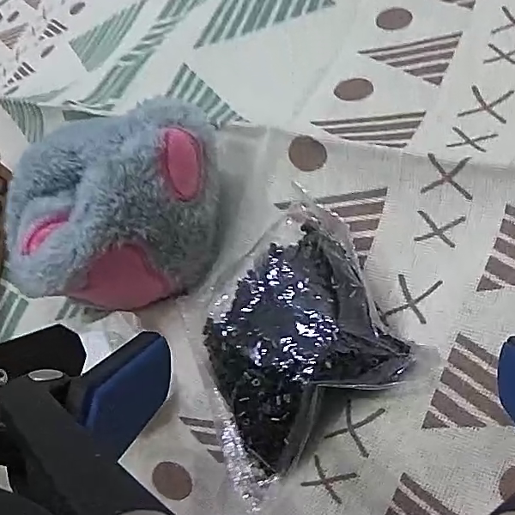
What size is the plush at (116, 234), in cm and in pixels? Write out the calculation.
True size ≈ 7.7 cm
Edges: (114, 115), (118, 311)
Size in the image = sqrt((118 - 114)^2 + (311 - 115)^2) = 196 px
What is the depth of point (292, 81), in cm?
29.6
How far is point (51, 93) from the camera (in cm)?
41.0
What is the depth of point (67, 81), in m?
0.421
